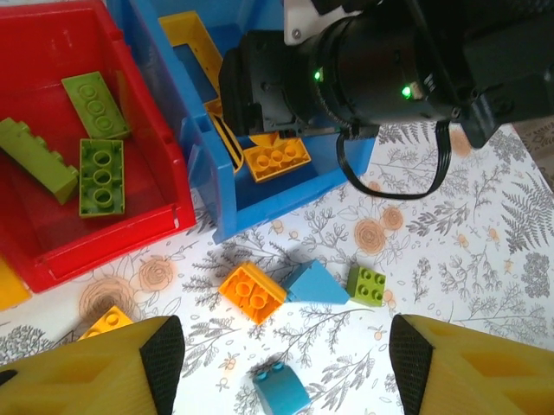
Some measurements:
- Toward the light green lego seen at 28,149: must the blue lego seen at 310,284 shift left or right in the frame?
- left
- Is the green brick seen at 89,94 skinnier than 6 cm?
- yep
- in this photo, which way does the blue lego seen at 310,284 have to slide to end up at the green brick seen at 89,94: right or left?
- left
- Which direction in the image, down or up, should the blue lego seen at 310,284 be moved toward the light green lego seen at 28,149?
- up
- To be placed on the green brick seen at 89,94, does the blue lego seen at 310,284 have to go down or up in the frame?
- up
